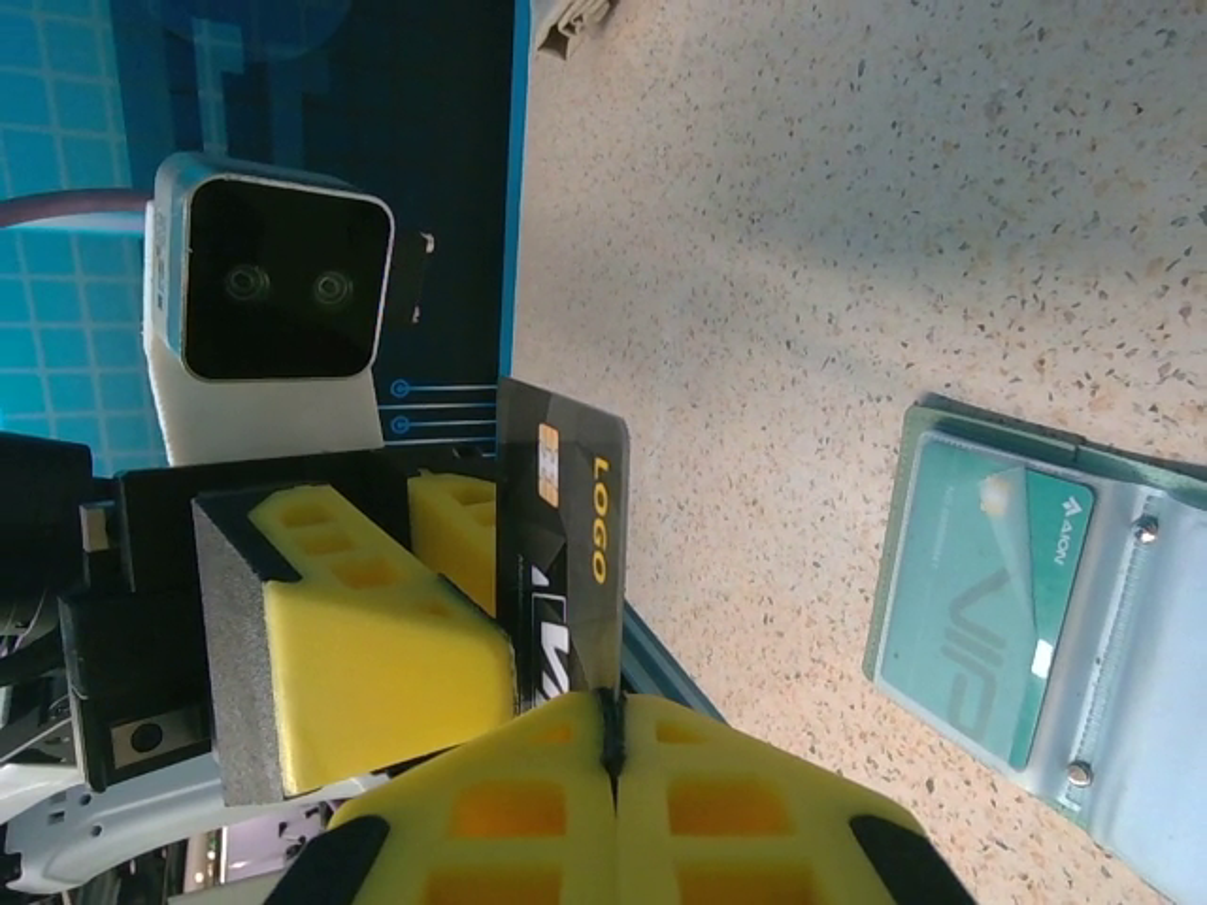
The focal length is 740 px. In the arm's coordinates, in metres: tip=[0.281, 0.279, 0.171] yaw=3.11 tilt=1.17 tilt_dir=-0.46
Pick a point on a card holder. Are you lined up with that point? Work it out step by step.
Card holder: at (1141, 641)
Spot straight below the gripper: right of the picture
Offset right in the picture ≈ -0.024 m
Offset up in the picture ≈ -0.017 m
Picture right, in the arm's axes = (cos(yaw), sin(yaw)) = (cos(3.11), sin(3.11)) = (-1.000, 0.032)
Picture up, in the arm's axes = (-sin(yaw), cos(yaw)) = (-0.032, -1.000)
Move = offset right × picture right + offset up × picture up = -0.024 × (-1.000, 0.032) + (-0.017) × (-0.032, -1.000) = (0.025, 0.016) m
Target = tip + move = (0.281, 0.279) + (0.025, 0.016) = (0.306, 0.295) m
Distance to move = √(0.025² + 0.016²) = 0.030 m
Lined up (within 0.02 m)? 0.030 ≥ 0.02, so no
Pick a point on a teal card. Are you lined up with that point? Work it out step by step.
Teal card: at (981, 604)
Spot straight below the gripper: right of the picture
Offset right in the picture ≈ -0.068 m
Offset up in the picture ≈ -0.017 m
Picture right, in the arm's axes = (cos(yaw), sin(yaw)) = (cos(3.11), sin(3.11)) = (-1.000, 0.032)
Picture up, in the arm's axes = (-sin(yaw), cos(yaw)) = (-0.032, -1.000)
Move = offset right × picture right + offset up × picture up = -0.068 × (-1.000, 0.032) + (-0.017) × (-0.032, -1.000) = (0.069, 0.015) m
Target = tip + move = (0.281, 0.279) + (0.069, 0.015) = (0.350, 0.294) m
Distance to move = √(0.069² + 0.015²) = 0.071 m
Lined up (within 0.02 m)? 0.071 ≥ 0.02, so no
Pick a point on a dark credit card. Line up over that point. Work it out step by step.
Dark credit card: at (566, 547)
Spot straight below the gripper: right of the picture
Offset right in the picture ≈ -0.008 m
Offset up in the picture ≈ 0.023 m
Picture right, in the arm's axes = (cos(yaw), sin(yaw)) = (cos(3.11), sin(3.11)) = (-1.000, 0.032)
Picture up, in the arm's axes = (-sin(yaw), cos(yaw)) = (-0.032, -1.000)
Move = offset right × picture right + offset up × picture up = -0.008 × (-1.000, 0.032) + 0.023 × (-0.032, -1.000) = (0.007, -0.023) m
Target = tip + move = (0.281, 0.279) + (0.007, -0.023) = (0.288, 0.256) m
Distance to move = √(0.007² + (-0.023)²) = 0.024 m
Lined up already (within 0.02 m)? 0.024 ≥ 0.02, so no
